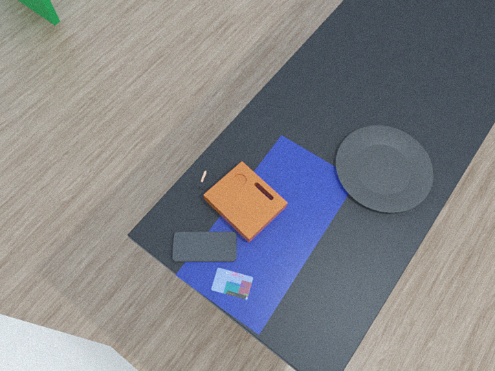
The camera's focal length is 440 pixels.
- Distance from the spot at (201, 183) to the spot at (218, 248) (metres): 0.18
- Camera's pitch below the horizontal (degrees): 66
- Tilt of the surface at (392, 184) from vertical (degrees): 90
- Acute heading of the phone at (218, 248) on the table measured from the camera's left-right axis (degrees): 1
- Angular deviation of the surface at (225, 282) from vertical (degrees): 90
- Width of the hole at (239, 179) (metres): 0.03
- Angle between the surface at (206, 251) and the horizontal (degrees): 0
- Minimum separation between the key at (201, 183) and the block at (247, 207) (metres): 0.02
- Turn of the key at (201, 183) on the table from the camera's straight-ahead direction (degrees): 13
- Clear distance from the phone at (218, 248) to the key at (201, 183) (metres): 0.11
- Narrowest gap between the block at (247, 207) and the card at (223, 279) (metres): 0.08
